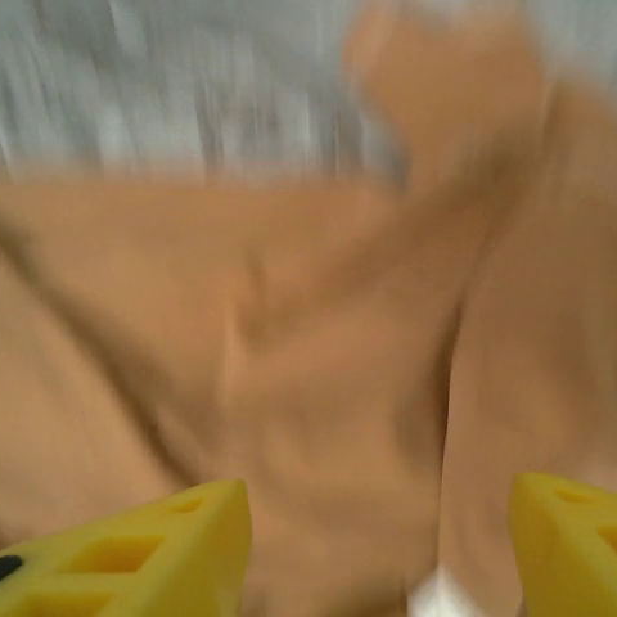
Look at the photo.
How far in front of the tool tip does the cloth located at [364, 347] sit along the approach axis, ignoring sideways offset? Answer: 0.124 m
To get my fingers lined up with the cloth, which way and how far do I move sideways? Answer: left 0.004 m
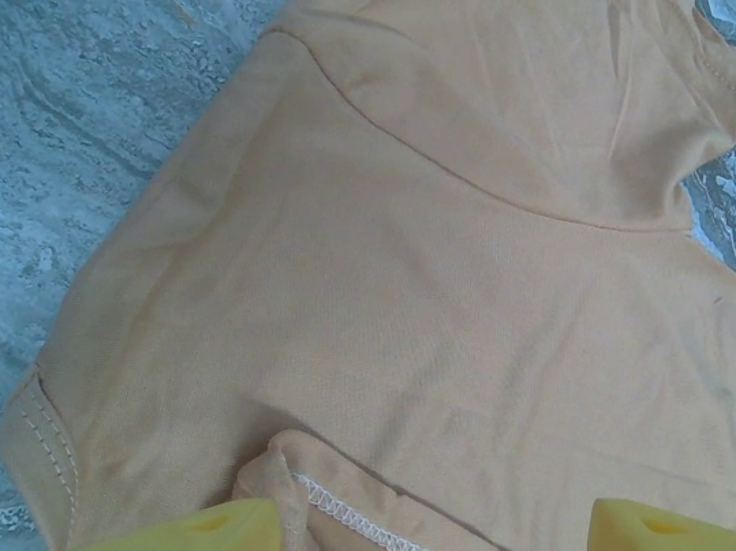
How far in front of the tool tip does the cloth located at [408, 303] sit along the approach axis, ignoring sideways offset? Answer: 0.096 m
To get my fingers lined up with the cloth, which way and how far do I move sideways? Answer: left 0.008 m
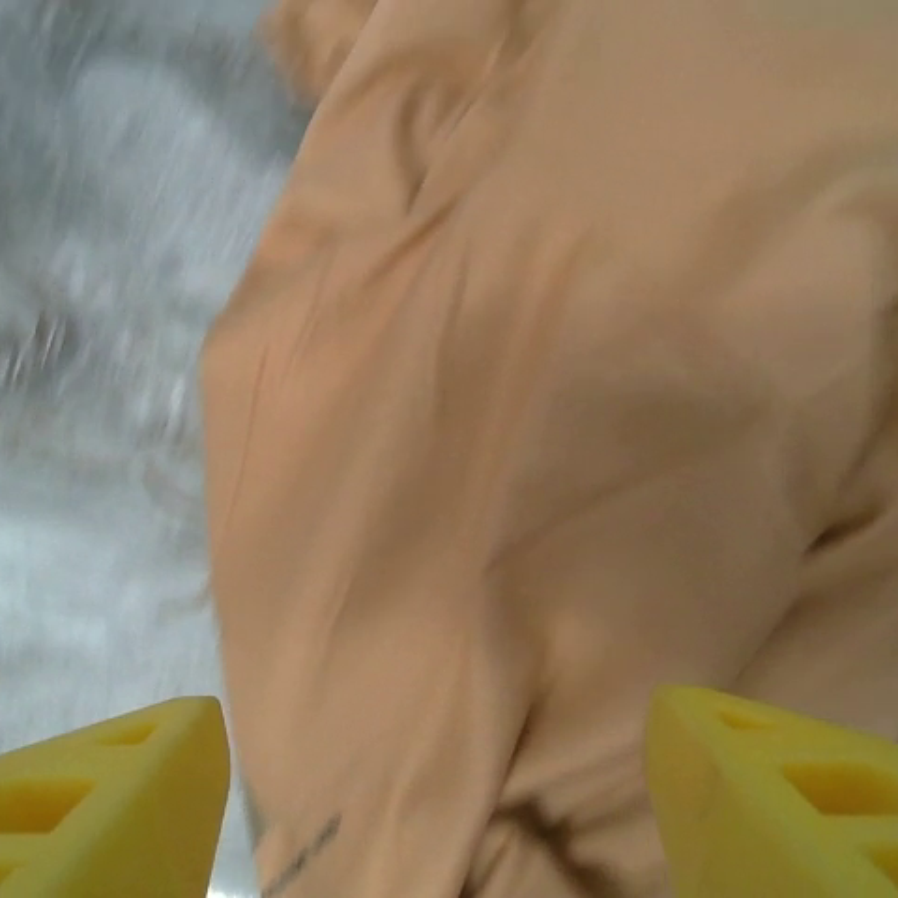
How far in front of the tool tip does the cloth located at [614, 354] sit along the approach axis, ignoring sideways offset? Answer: 0.090 m
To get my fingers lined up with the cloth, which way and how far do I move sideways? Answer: right 0.042 m
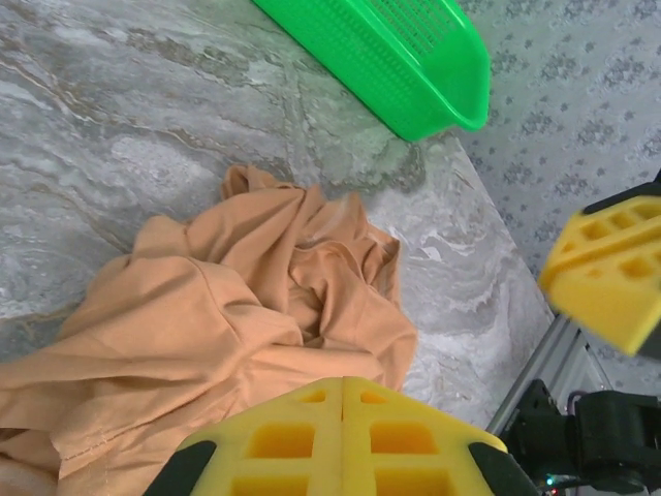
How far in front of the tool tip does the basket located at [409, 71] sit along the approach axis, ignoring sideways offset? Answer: 0.425 m
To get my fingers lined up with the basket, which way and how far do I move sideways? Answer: right 0.076 m
